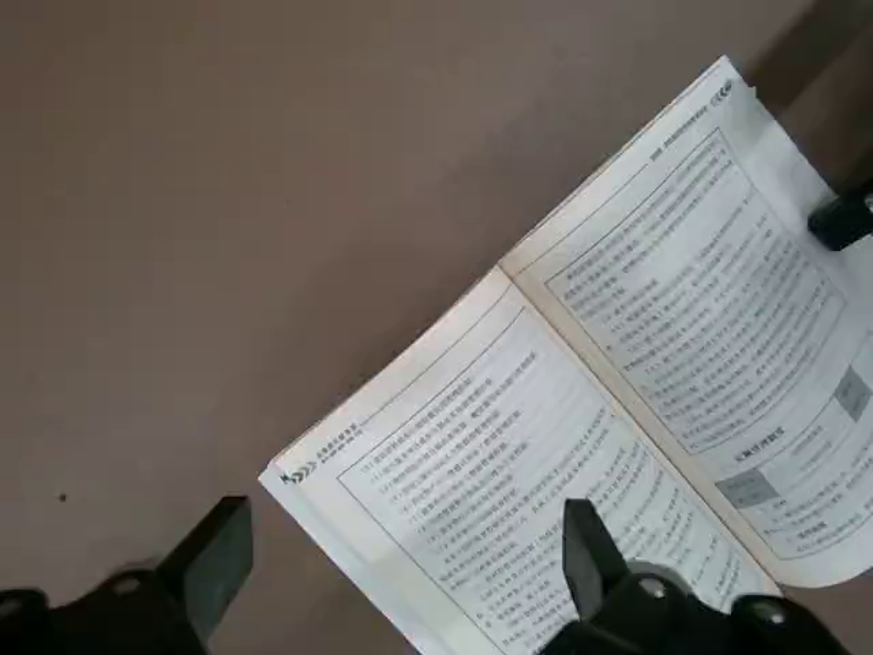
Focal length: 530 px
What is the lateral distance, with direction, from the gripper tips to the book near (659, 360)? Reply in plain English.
About 11.4 centimeters to the right, I think.
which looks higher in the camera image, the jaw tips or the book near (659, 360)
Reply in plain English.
The book near (659, 360) is higher in the camera image.
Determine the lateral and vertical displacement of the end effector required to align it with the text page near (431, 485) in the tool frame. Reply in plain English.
Go 0.4 centimeters to the right and 2.8 centimeters down.
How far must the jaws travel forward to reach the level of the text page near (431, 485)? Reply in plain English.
8.2 centimeters or so.
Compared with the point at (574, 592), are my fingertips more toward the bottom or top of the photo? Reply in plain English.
The fingertips are nearer the top of the photo than the point at (574, 592).
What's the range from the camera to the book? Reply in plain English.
Roughly 25.6 centimeters from the viewpoint.
